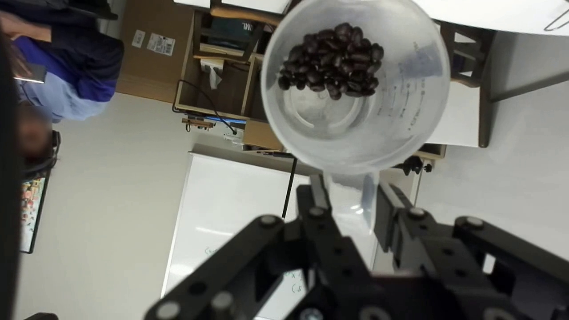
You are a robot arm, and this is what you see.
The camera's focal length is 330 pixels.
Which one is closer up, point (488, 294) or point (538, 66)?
point (488, 294)
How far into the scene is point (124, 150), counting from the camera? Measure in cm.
approximately 251 cm
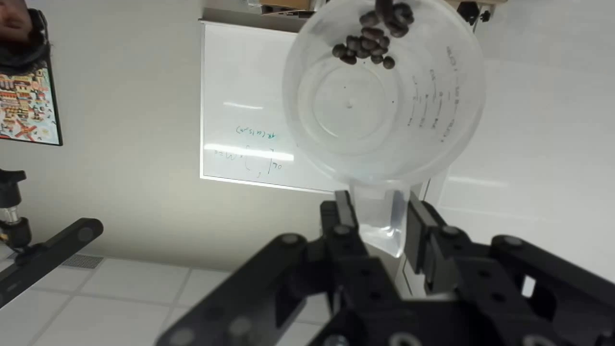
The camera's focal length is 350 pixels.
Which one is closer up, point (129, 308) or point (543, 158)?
point (543, 158)
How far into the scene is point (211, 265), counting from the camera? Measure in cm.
approximately 339 cm
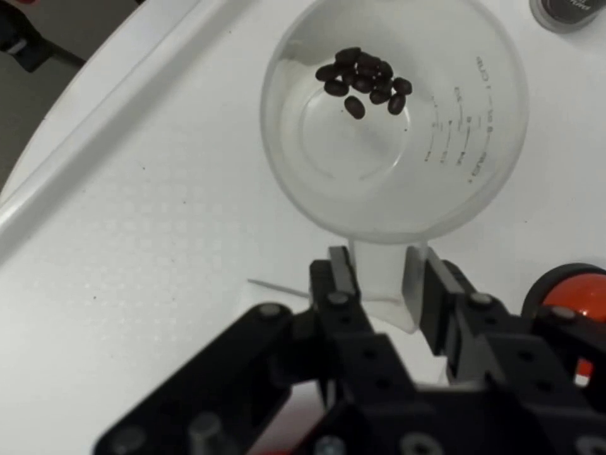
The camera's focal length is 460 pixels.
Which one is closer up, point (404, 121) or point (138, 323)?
point (404, 121)
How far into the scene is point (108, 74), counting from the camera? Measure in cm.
approximately 31 cm
